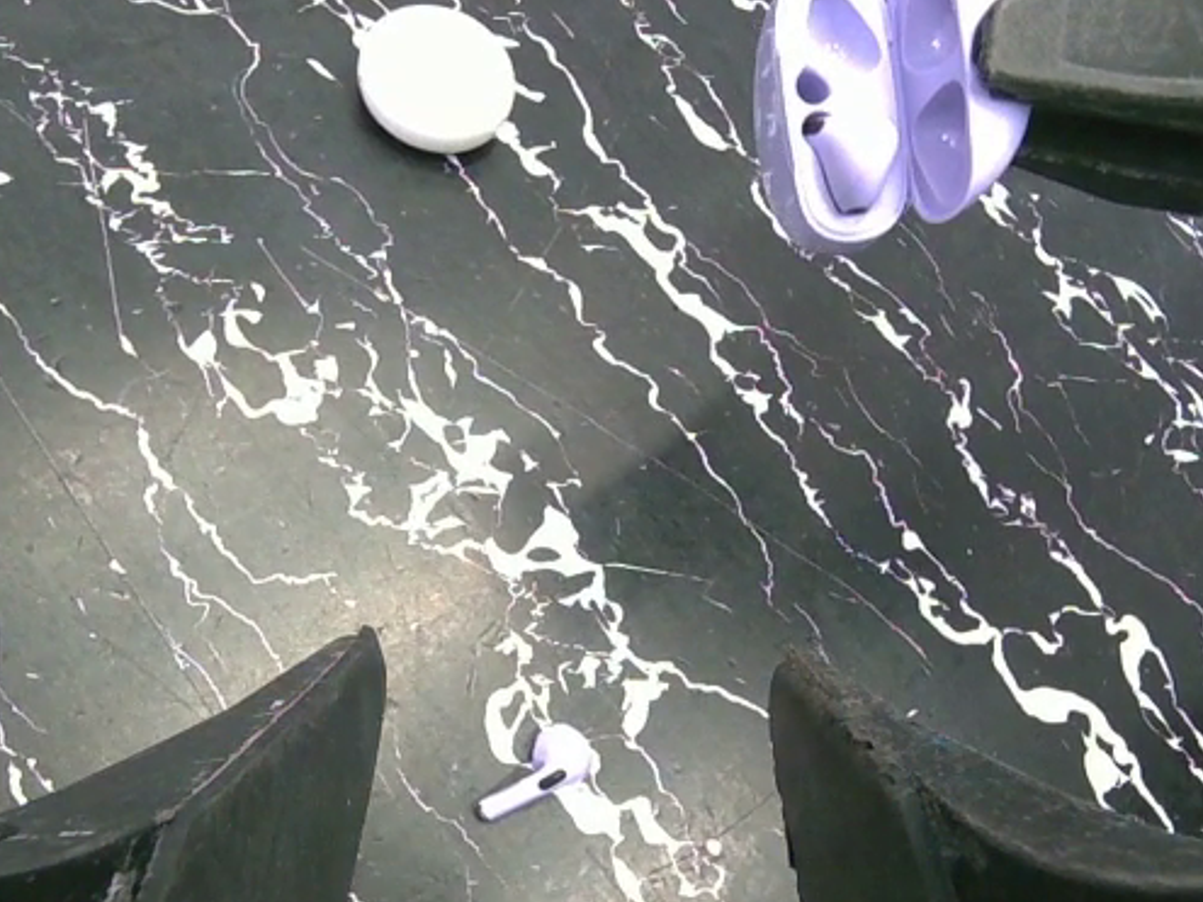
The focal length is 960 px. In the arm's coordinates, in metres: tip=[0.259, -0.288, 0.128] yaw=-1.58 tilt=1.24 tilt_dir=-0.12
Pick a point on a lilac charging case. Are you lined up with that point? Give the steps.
Lilac charging case: pixel (878, 120)
Where the gripper would land if it went straight down: (444, 753)
Gap right in the picture ≈ 0.045 m
Gap up in the picture ≈ 0.092 m
Picture right, in the arm's axes = (cos(yaw), sin(yaw)) = (cos(-1.58), sin(-1.58)) = (-0.009, -1.000)
Picture up, in the arm's axes = (-sin(yaw), cos(yaw)) = (1.000, -0.009)
Move = gap right × picture right + gap up × picture up = 0.045 × (-0.009, -1.000) + 0.092 × (1.000, -0.009) = (0.092, -0.046) m
New position = tip + move = (0.259, -0.288) + (0.092, -0.046) = (0.351, -0.334) m
Length of the move = √(0.092² + (-0.046)²) = 0.103 m
Lined up (within 0.02 m)? 0.103 ≥ 0.02, so no
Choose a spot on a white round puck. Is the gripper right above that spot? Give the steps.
White round puck: pixel (436, 74)
Where the gripper would land if it went straight down: (444, 753)
Gap right in the picture ≈ -0.018 m
Gap up in the picture ≈ 0.205 m
Picture right, in the arm's axes = (cos(yaw), sin(yaw)) = (cos(-1.58), sin(-1.58)) = (-0.009, -1.000)
Picture up, in the arm's axes = (-sin(yaw), cos(yaw)) = (1.000, -0.009)
Move = gap right × picture right + gap up × picture up = -0.018 × (-0.009, -1.000) + 0.205 × (1.000, -0.009) = (0.205, 0.016) m
New position = tip + move = (0.259, -0.288) + (0.205, 0.016) = (0.464, -0.272) m
Length of the move = √(0.205² + 0.016²) = 0.206 m
Lined up (within 0.02 m)? 0.206 ≥ 0.02, so no
